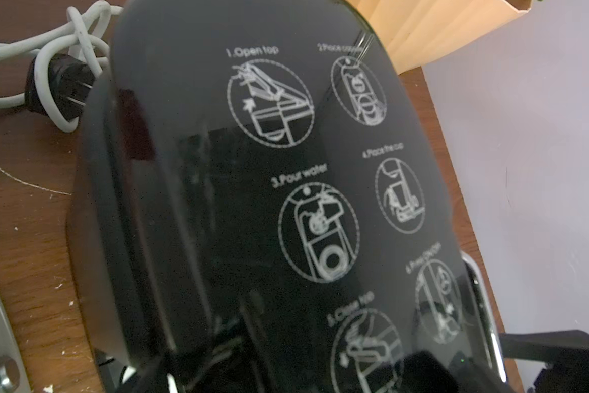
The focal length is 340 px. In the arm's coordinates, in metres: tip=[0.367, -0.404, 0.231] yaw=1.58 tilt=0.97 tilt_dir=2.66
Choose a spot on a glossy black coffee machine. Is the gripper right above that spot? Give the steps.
Glossy black coffee machine: pixel (353, 307)
Where the gripper would land: (151, 319)
Error right in the image ≈ -0.006 m, after correcting for the viewing angle (in raw pixels, the point is right of the landing spot)
Error up in the image ≈ 0.013 m
Image right, in the arm's axes = (cos(yaw), sin(yaw)) = (cos(1.58), sin(1.58)) = (-0.009, 1.000)
Image up, in the arm's axes = (-sin(yaw), cos(yaw)) = (-1.000, -0.009)
Move = error right × image right + error up × image up = -0.006 × (-0.009, 1.000) + 0.013 × (-1.000, -0.009) = (-0.013, -0.006) m
Goal = tip + move = (0.367, -0.404) + (-0.013, -0.006) = (0.354, -0.410) m
Distance to move = √((-0.013)² + (-0.006)²) = 0.014 m
Lined up (within 0.02 m)? 0.014 < 0.02, so yes
